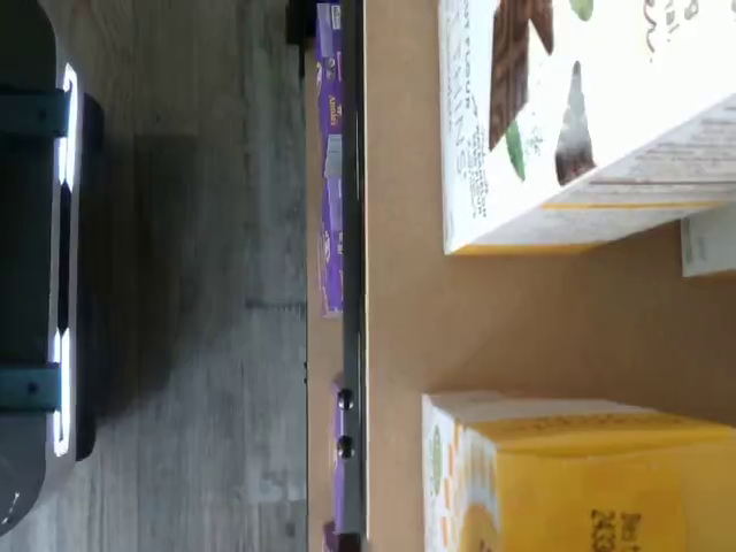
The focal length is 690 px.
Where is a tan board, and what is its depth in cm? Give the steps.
Position in the image: (403, 323)
Edges: (369, 276), (680, 273)
Size in the image = √((680 - 369)² + (276 - 273)²) = 311 px
Real size ≈ 12.2 cm
Distance = focal length × real size / size in the image = 690 × 12.2 / 311 = 27.1 cm
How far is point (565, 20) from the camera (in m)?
0.141
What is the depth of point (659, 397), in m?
0.267
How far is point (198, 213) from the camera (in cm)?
97.0
